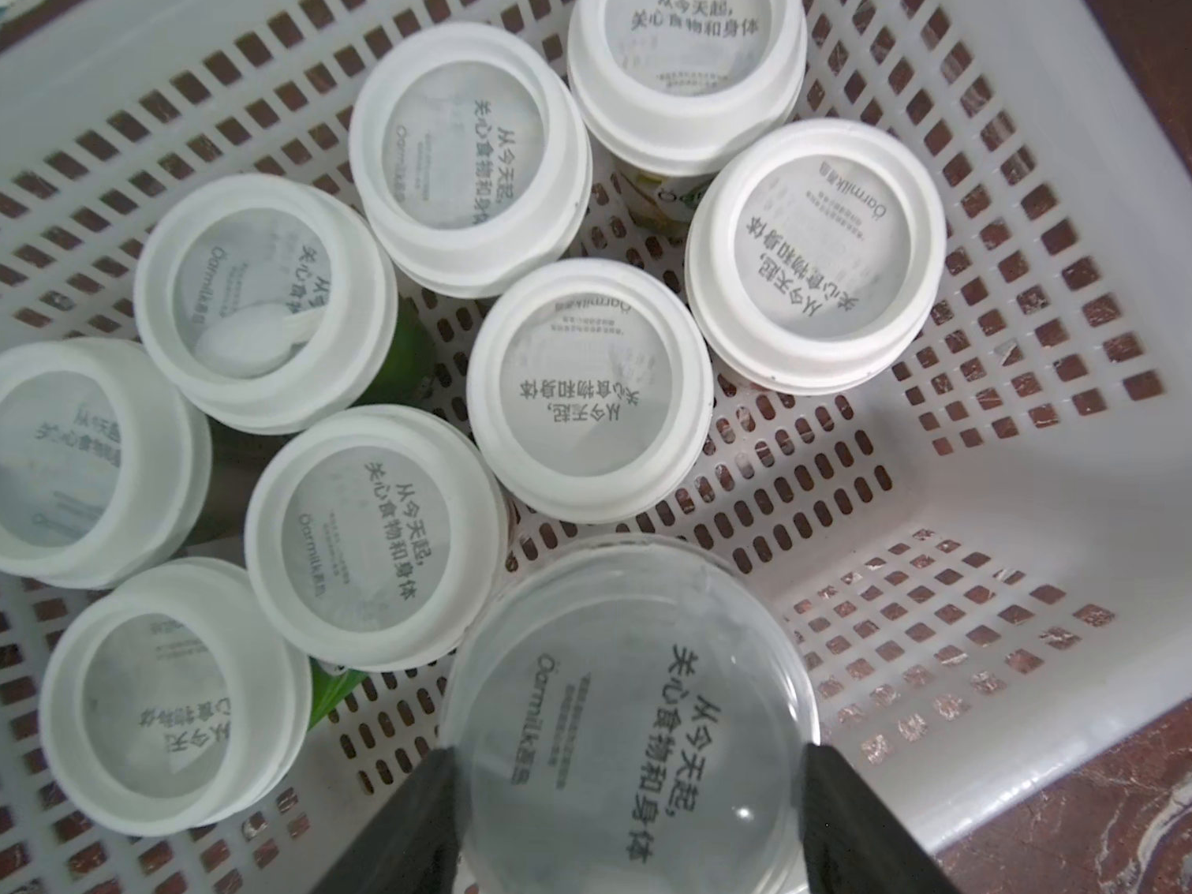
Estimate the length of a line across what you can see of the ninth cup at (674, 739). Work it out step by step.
Physical size ≈ 6.7 cm
Opposite edges: (442, 739), (816, 739)
Size in the image = 816 - 442 = 374 px
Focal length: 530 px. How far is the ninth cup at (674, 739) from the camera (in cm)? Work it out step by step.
Depth = focal length * physical size / size in the image = 530 * 6.7 / 374 = 9.5 cm
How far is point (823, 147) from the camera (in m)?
0.15
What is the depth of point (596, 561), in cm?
9.8
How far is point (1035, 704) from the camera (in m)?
0.12
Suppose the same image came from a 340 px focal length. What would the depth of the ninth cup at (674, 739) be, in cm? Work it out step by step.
Depth = focal length * physical size / size in the image = 340 * 6.7 / 374 = 6.1 cm
